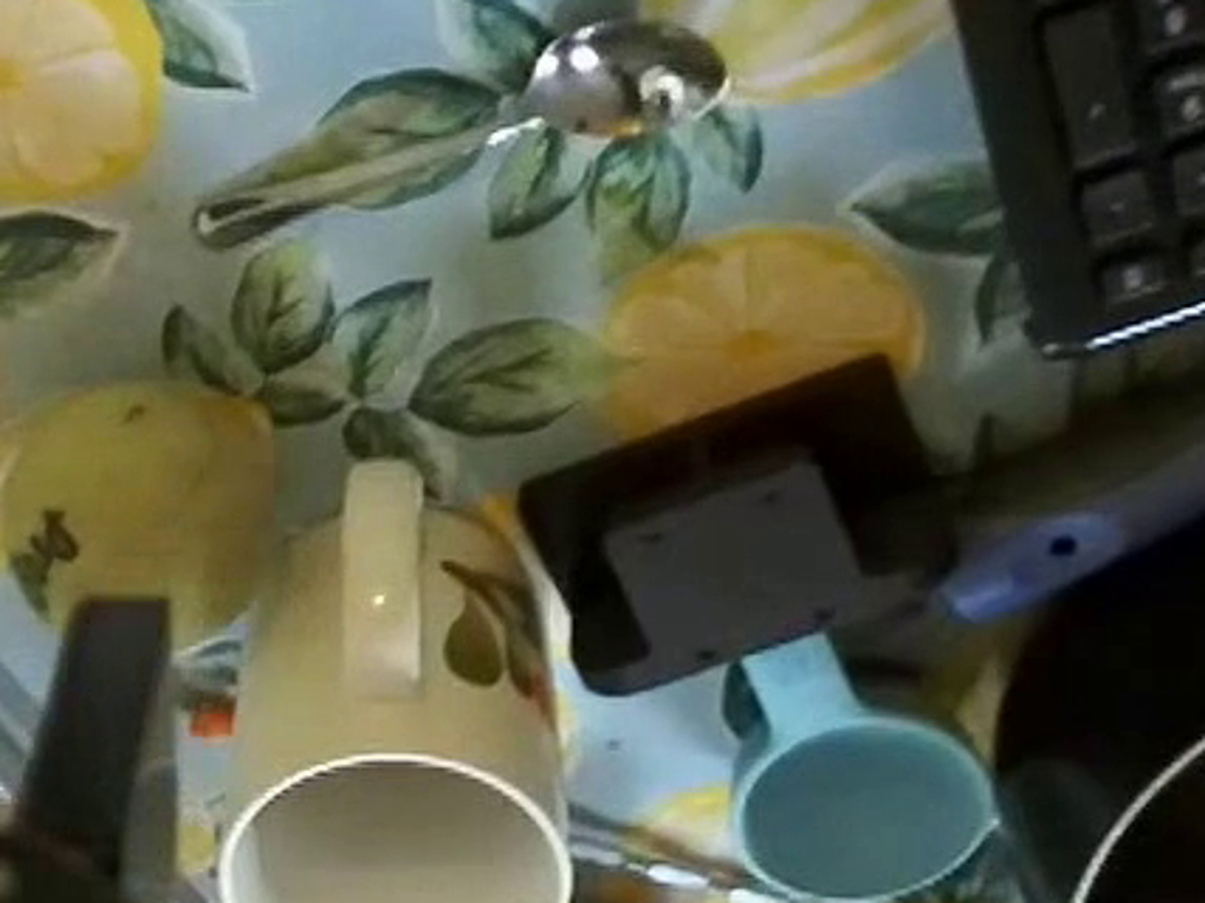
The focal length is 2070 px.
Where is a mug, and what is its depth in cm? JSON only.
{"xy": [396, 867], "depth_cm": 52.3}
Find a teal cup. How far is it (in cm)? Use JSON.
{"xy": [859, 788], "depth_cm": 56.2}
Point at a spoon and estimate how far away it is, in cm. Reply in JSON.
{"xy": [633, 77], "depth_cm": 44.7}
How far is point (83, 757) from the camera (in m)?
0.131
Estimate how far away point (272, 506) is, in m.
0.498
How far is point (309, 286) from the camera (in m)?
0.505
